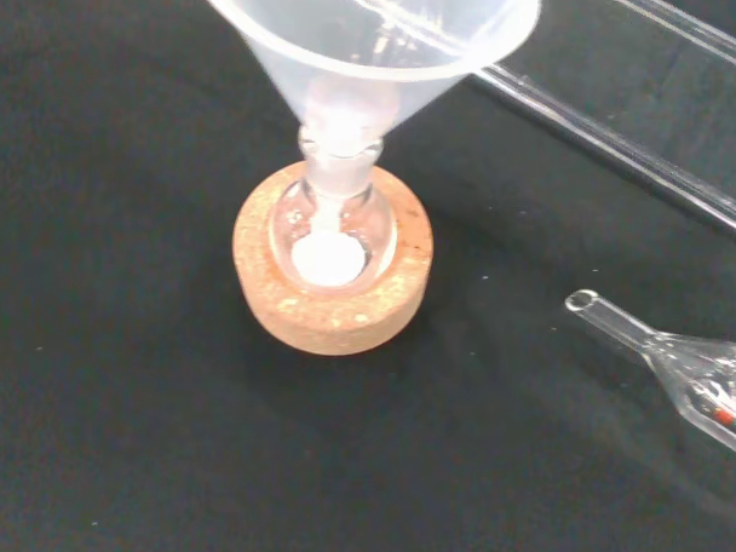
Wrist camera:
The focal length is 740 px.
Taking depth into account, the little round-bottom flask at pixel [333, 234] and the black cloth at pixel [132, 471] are 4.6 inches apart.
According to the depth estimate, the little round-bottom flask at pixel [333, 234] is 10.9 inches from the camera.
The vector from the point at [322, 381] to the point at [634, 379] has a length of 5.0 inches.
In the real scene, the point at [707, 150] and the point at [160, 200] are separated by 10.1 inches, point to point.
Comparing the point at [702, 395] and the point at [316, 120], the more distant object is the point at [702, 395].
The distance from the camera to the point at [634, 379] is 12.0 inches.
